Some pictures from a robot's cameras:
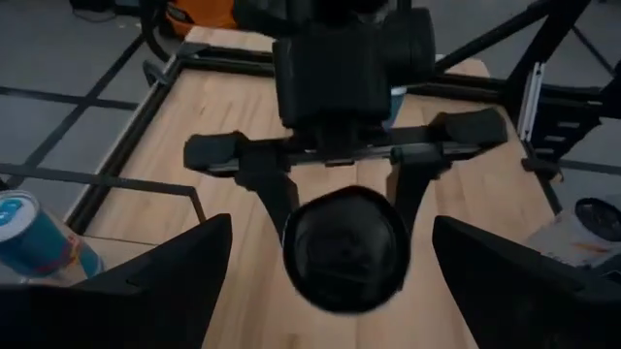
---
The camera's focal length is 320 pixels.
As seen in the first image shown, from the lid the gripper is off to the right.
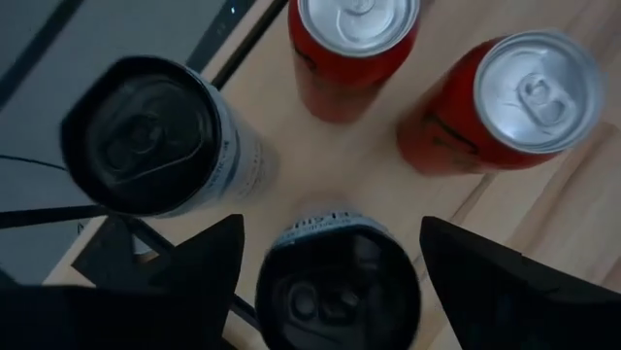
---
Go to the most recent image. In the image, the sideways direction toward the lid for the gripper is right.
